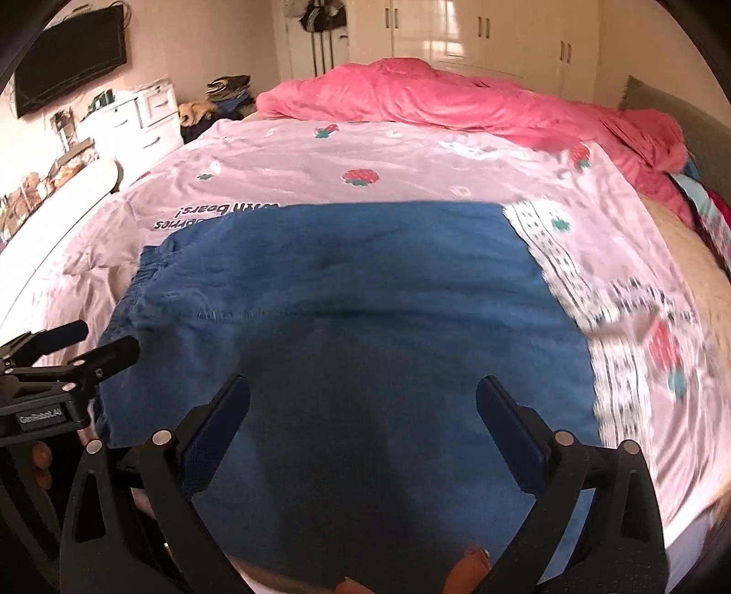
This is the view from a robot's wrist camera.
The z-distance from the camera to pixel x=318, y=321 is 20.5 cm.
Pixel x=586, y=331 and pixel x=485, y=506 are 18.5 cm apart.
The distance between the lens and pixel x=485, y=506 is 11.7 cm.
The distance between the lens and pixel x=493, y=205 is 33.4 cm.
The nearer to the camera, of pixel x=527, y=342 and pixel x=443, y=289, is pixel x=527, y=342.
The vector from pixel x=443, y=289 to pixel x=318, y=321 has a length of 10.6 cm.
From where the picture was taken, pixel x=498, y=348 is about 18.6 cm away.
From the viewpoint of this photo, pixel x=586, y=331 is 20.0 cm away.
